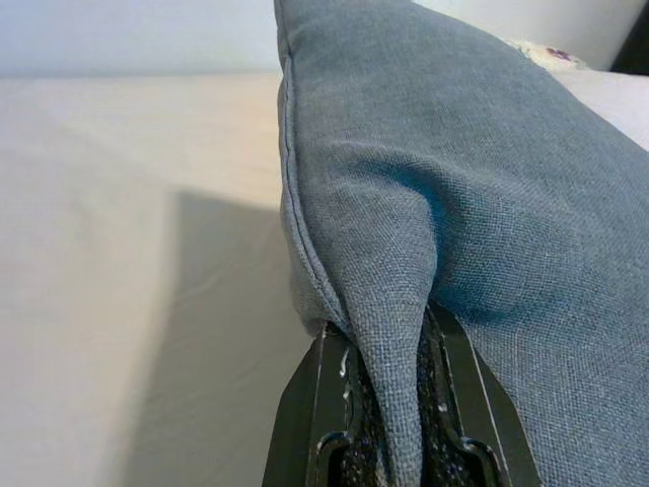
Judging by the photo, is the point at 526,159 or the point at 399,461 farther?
the point at 526,159

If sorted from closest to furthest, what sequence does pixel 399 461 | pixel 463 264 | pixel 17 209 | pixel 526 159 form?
1. pixel 399 461
2. pixel 463 264
3. pixel 526 159
4. pixel 17 209

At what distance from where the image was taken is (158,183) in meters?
0.497

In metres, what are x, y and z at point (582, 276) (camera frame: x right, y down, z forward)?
(0.064, 0.008, 0.105)

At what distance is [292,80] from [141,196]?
338 millimetres

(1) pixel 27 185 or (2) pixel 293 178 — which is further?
(1) pixel 27 185

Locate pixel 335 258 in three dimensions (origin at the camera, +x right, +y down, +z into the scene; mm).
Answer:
(2, 3, 100)

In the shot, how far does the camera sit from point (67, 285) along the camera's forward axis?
0.363 meters

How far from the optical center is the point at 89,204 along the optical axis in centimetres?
45.3

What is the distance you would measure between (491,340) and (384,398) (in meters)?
0.043

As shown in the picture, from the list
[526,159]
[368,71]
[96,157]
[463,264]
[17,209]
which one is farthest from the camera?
[96,157]

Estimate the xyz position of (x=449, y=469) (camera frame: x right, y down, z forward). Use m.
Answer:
(0.019, 0.035, 0.065)

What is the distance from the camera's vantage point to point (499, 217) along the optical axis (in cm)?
10.2

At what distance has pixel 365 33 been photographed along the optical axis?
19.5 cm

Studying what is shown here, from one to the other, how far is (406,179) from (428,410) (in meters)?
0.062

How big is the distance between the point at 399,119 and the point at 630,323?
89 mm

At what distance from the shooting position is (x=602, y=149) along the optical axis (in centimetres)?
14.2

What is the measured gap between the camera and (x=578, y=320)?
0.339ft

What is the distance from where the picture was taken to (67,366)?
0.981 feet

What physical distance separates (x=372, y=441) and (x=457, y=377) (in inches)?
0.73

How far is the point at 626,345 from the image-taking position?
10.2 cm

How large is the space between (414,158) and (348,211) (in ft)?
0.080

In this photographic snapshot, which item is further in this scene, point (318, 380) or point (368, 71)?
point (368, 71)
